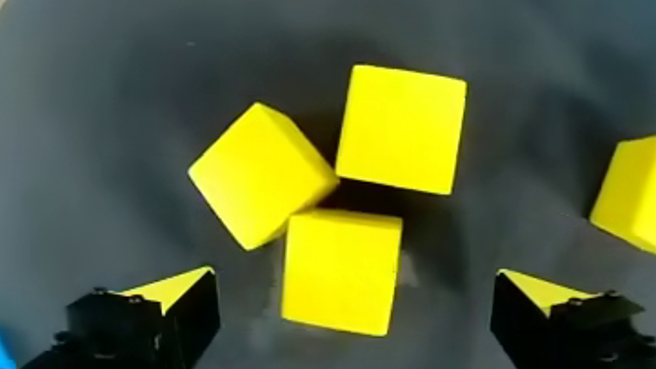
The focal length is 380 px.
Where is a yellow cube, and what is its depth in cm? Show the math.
Location: (402, 117)
Edge pixels: (392, 186), (411, 71)
Size in the image = sqrt((411 - 392)^2 + (186 - 71)^2) = 117 px
Real size ≈ 3.0 cm
Depth = focal length * real size / size in the image = 380 * 3.0 / 117 = 9.7 cm
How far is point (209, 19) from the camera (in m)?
0.141
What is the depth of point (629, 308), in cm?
6.6
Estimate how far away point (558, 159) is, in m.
0.119
